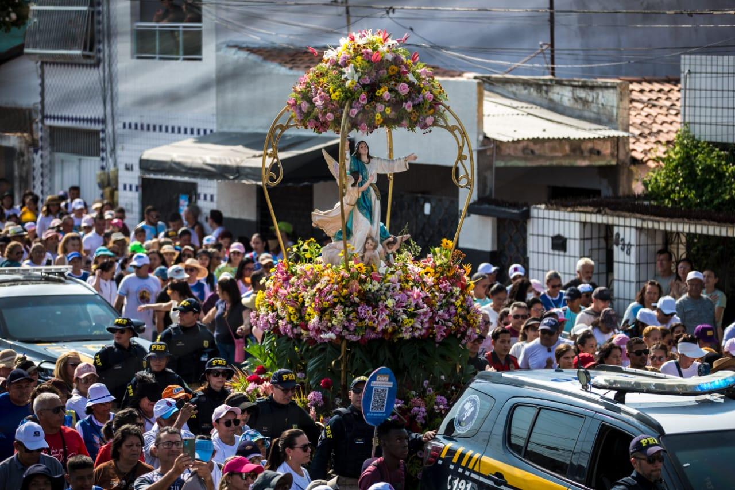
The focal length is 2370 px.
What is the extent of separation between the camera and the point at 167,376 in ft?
65.8

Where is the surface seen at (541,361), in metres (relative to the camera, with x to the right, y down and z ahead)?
(1.63, 1.09, 22.22)

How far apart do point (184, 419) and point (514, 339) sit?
9.69m

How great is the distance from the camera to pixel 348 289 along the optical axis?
62.8ft

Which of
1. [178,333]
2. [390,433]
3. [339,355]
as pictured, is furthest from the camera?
[178,333]

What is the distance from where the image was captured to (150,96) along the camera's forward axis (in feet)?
160

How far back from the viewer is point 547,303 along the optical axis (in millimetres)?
27609

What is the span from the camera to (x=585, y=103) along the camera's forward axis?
1474 inches

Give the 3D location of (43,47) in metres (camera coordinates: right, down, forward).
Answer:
(-7.39, -4.50, 54.03)

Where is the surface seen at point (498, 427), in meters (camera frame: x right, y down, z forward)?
(0.82, 1.14, 14.87)

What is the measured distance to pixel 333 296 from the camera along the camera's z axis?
19078 millimetres

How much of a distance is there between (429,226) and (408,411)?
1752 cm

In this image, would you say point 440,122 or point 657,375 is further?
point 440,122

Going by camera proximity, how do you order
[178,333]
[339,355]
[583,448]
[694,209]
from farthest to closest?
[694,209] → [178,333] → [339,355] → [583,448]

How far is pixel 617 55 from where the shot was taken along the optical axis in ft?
136

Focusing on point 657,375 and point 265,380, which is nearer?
point 657,375

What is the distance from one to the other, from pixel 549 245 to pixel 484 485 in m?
18.1

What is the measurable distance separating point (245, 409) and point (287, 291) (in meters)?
2.71

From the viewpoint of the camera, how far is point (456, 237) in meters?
20.1

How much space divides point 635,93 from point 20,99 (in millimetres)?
22912

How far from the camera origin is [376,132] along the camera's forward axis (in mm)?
36812

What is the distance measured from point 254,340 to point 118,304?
17.9ft

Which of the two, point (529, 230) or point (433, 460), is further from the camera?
point (529, 230)
